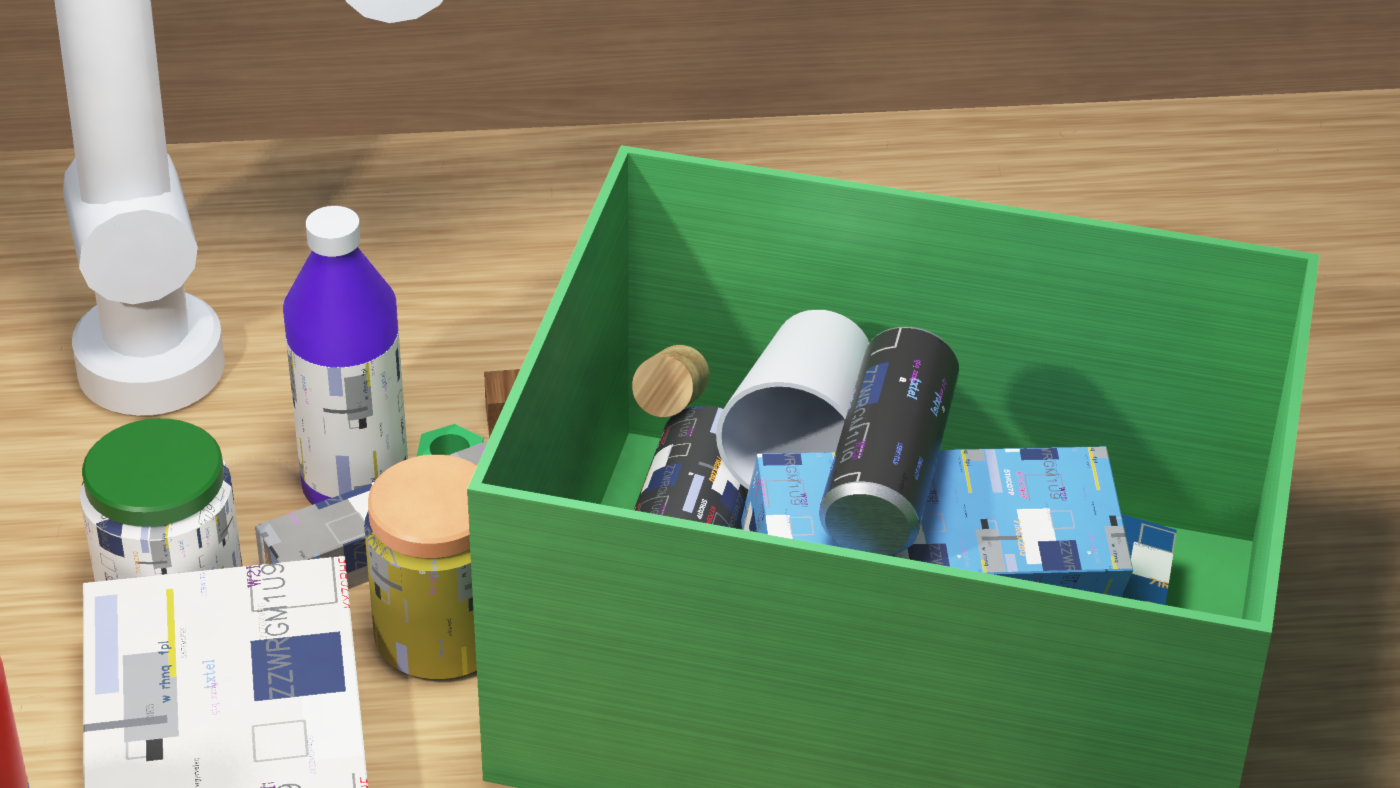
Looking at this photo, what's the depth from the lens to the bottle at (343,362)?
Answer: approximately 164 cm
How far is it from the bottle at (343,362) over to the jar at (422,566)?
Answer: approximately 15 cm
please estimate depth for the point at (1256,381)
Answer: approximately 163 cm
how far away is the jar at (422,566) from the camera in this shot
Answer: approximately 156 cm
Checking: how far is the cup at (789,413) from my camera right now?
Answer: approximately 164 cm
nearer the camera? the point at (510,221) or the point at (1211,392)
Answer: the point at (1211,392)
